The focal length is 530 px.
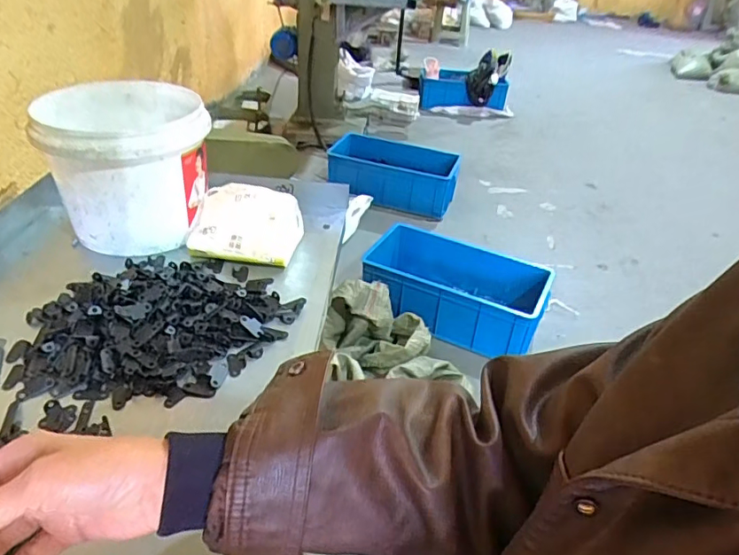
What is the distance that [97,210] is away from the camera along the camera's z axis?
0.59 metres

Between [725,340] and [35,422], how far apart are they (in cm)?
47.7

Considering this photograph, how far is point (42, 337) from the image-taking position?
1.613 ft

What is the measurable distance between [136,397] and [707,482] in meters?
0.42

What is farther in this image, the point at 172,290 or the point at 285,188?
the point at 285,188

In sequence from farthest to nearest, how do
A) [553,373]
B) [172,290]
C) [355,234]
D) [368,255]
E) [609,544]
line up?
[355,234] > [368,255] > [172,290] > [553,373] > [609,544]

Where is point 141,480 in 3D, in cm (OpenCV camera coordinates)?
(-11.9, 10.6, 27.5)

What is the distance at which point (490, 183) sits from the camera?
2845mm

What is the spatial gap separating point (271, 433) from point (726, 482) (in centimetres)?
20.9

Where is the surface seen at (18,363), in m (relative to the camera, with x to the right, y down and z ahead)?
(-0.318, 0.078, 0.477)

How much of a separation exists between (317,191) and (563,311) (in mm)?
1472

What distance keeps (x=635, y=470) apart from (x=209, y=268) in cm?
51.1

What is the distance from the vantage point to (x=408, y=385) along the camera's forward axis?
1.199 feet

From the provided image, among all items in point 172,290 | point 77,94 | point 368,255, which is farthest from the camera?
point 368,255

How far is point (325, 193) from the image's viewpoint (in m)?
0.75

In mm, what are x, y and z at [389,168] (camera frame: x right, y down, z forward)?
(92, -503, 2422)

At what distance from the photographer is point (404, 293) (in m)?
1.66

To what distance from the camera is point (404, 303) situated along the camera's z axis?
5.458 ft

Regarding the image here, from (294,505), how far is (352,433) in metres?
0.05

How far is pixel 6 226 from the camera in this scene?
2.126ft

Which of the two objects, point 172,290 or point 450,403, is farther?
point 172,290

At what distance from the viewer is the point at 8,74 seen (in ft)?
5.41

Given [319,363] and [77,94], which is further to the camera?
[77,94]
